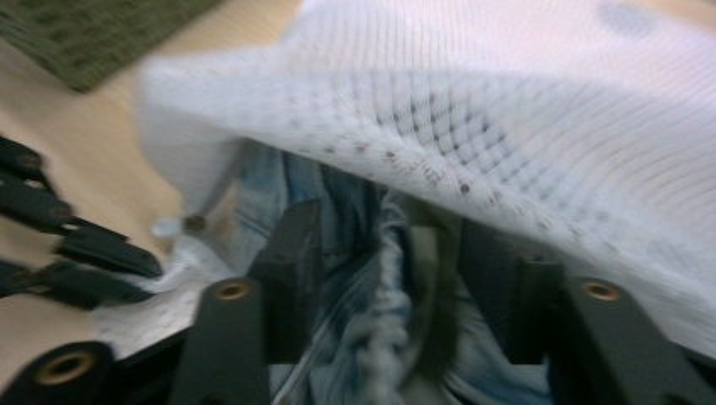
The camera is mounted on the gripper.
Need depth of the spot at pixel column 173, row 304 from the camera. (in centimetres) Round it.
About 18 centimetres from the camera.
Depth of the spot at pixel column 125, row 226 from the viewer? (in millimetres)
193 millimetres or so.
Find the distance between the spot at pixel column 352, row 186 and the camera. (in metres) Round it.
Roughly 0.12 metres.
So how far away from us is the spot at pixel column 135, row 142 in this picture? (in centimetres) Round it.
The spot at pixel column 135, row 142 sits about 22 centimetres away.
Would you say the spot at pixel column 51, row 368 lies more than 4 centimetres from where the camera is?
Yes
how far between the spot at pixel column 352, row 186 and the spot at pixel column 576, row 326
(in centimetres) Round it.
I'd say 7 centimetres.
